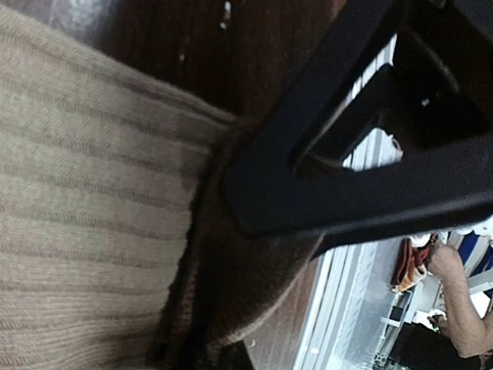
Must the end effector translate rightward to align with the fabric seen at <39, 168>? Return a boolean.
False
